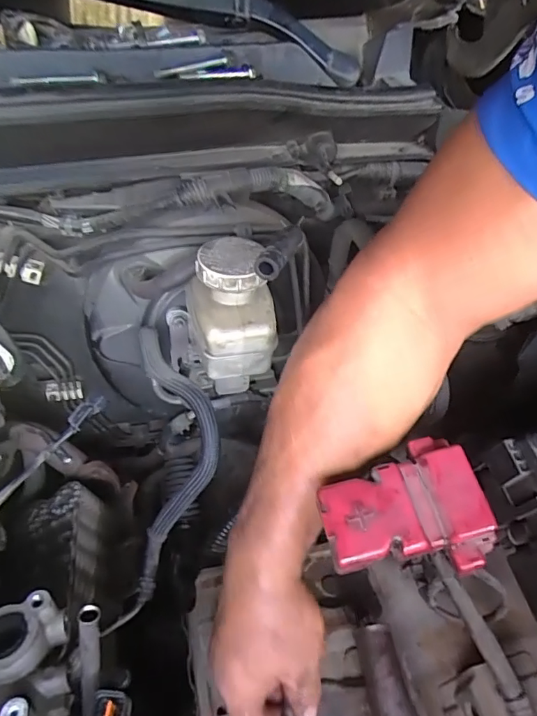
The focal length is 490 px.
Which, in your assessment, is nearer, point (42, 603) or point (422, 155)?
point (42, 603)

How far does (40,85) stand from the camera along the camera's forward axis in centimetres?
34.0

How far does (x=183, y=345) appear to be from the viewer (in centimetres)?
49.0

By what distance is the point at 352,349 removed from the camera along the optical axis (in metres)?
0.298

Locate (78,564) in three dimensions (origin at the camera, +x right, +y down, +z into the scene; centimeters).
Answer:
(-18.7, 20.3, 48.1)

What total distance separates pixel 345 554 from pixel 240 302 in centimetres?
19.8

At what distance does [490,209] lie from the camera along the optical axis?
23.9cm

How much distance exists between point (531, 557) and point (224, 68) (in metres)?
0.440

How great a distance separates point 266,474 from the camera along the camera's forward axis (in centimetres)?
33.9

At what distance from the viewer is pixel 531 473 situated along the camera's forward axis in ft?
1.068

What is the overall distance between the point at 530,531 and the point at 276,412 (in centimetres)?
19.0

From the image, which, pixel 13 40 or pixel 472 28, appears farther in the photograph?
pixel 472 28

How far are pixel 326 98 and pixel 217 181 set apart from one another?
0.403 ft

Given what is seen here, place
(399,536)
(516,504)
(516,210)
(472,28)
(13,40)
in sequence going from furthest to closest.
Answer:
(472,28) > (13,40) > (516,504) > (399,536) > (516,210)

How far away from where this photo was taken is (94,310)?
0.483m

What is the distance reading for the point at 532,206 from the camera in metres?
0.226

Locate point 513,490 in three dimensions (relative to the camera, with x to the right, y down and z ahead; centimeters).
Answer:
(17.1, 9.3, 34.1)

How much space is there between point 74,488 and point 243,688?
0.999ft

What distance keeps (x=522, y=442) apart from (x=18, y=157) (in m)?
0.428

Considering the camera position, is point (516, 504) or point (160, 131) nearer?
point (516, 504)

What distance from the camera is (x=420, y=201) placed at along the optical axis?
10.83 inches

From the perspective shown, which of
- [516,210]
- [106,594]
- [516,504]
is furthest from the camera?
[106,594]

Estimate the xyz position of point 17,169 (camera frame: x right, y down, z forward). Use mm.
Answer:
(-204, -153, 398)
